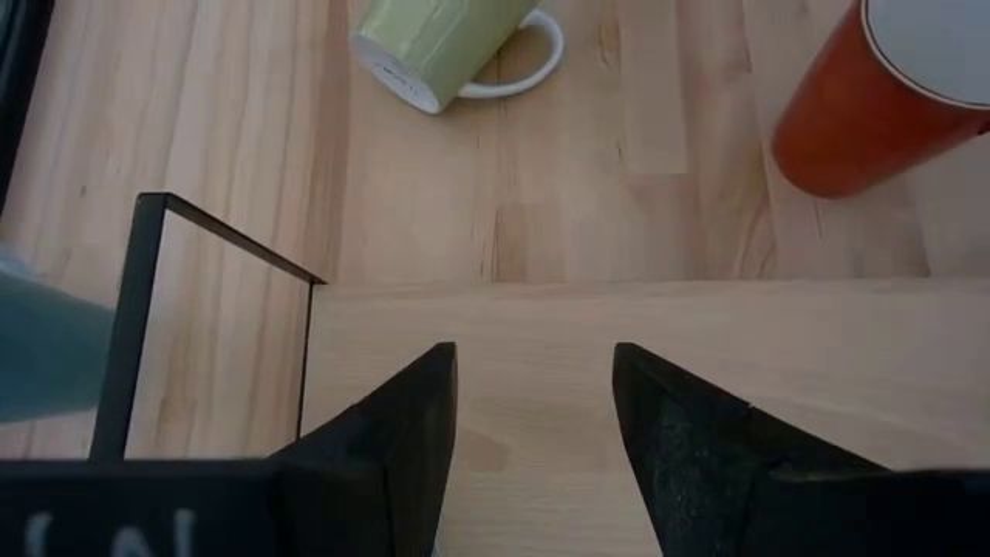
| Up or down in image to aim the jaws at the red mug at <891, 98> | Up |
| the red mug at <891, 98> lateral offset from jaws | Right: 18 centimetres |
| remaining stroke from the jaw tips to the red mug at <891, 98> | 16 centimetres |
